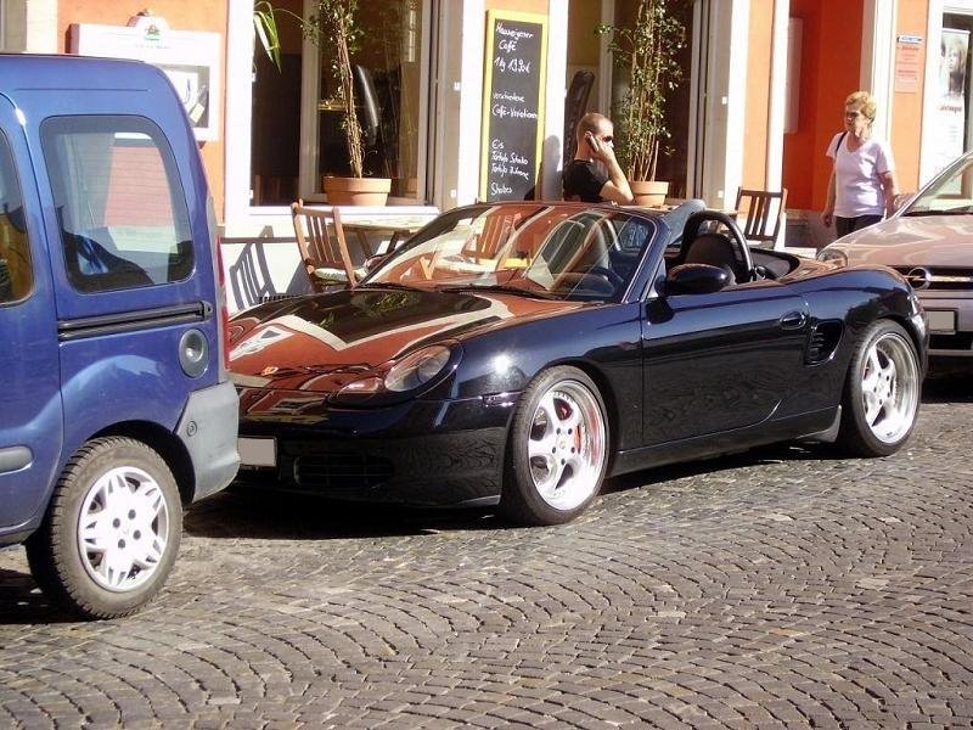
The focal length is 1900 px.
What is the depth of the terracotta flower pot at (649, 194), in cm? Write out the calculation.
Opposite edges: (630, 186), (669, 186)
Real span ~ 37.0 cm
Apparent span = 669 - 630 = 39 px
Distance = focal length * real span / apparent span = 1900 * 37.0 / 39 = 1802.6 cm
